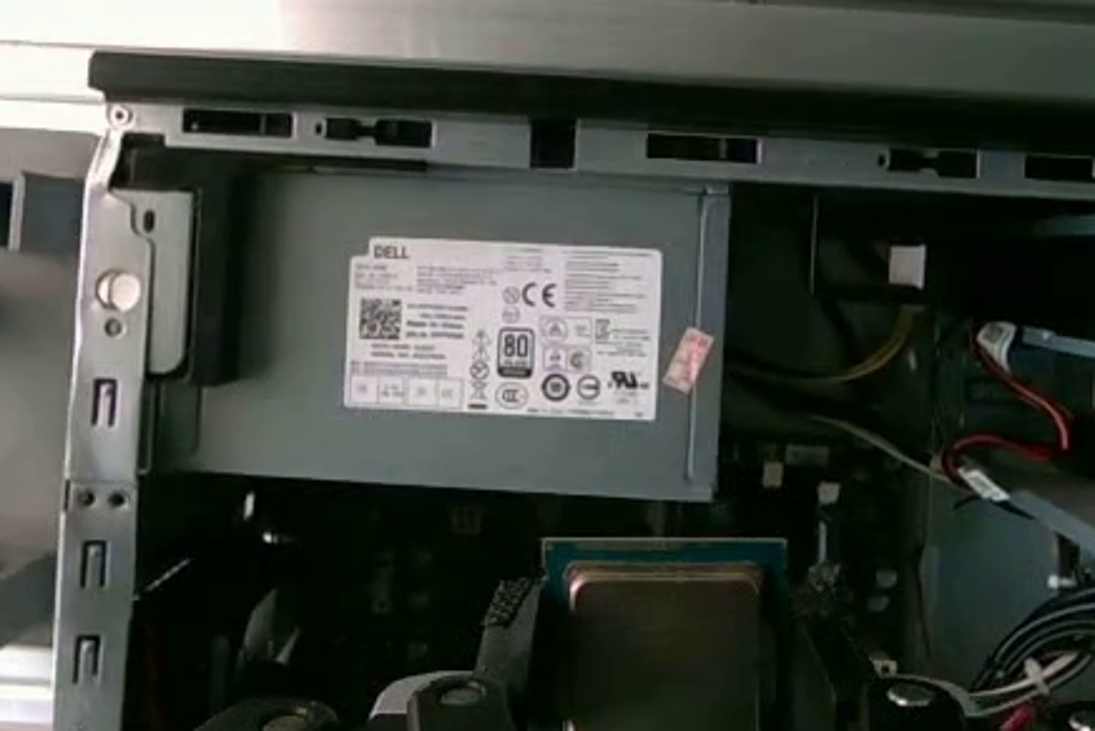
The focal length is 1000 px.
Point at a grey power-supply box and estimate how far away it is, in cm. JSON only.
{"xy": [488, 332], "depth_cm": 24.8}
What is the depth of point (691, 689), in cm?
14.9
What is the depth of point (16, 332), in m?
0.400
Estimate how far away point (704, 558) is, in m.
0.152
